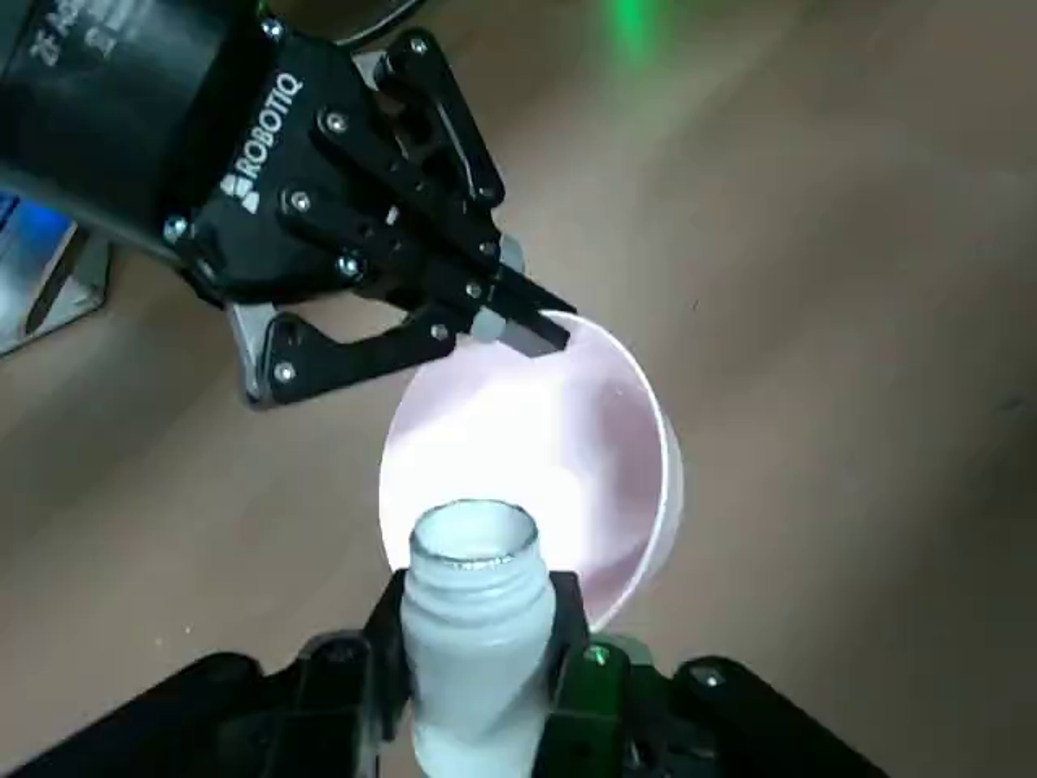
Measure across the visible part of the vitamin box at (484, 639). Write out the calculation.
True span ~ 2.9 cm
Opposite edges: (404, 639), (551, 639)
Apparent span = 551 - 404 = 147 px
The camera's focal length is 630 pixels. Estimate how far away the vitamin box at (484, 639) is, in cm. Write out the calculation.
Distance from the camera = focal length * true span / apparent span = 630 * 2.9 / 147 = 12.4 cm
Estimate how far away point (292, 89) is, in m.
0.17
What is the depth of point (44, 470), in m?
0.60
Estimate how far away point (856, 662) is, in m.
0.33
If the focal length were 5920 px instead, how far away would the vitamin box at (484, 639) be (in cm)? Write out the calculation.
Distance from the camera = focal length * true span / apparent span = 5920 * 2.9 / 147 = 116.8 cm
